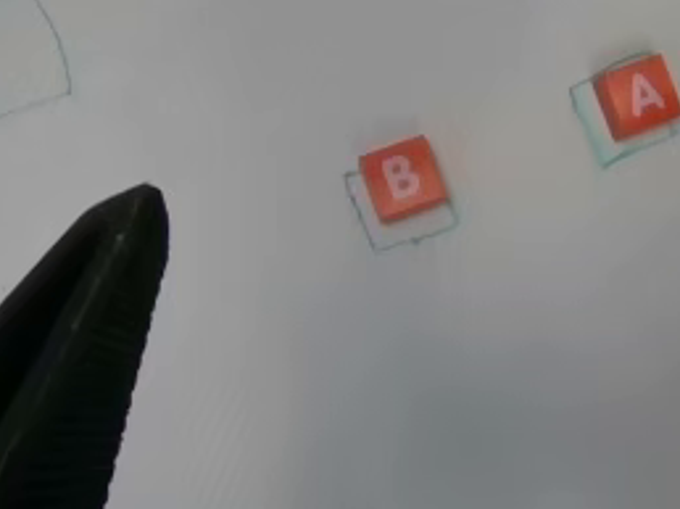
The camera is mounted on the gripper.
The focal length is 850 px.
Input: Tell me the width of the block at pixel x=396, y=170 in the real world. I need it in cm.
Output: Approximately 3.1 centimeters
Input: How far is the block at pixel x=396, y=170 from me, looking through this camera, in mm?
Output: Approximately 362 millimeters
